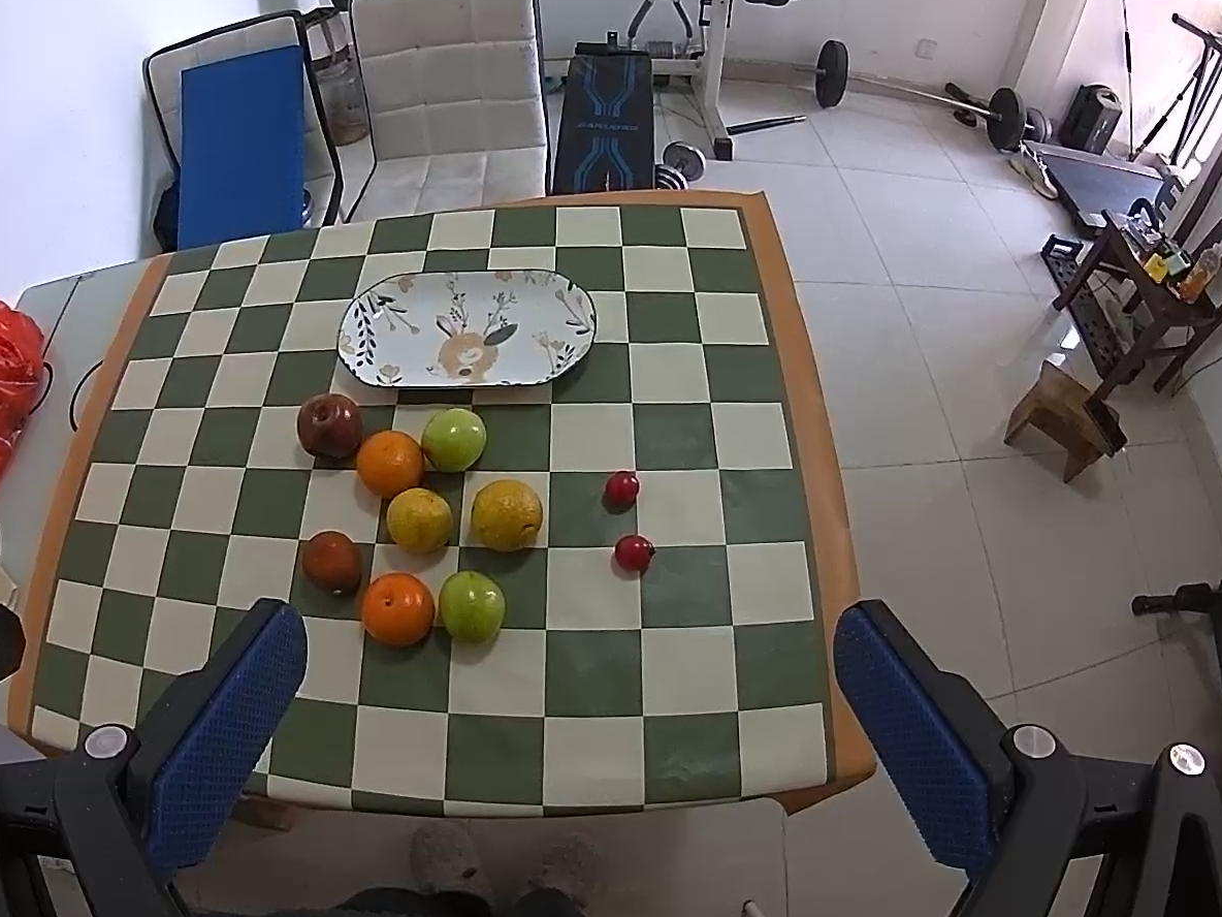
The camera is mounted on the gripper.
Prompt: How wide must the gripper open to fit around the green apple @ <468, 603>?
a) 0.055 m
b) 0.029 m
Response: a)

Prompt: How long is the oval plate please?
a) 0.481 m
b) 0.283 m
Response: b)

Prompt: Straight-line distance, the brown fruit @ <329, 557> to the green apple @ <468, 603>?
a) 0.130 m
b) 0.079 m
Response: a)

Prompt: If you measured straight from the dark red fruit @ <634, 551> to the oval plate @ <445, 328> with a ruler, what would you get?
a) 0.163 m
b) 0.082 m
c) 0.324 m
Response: c)

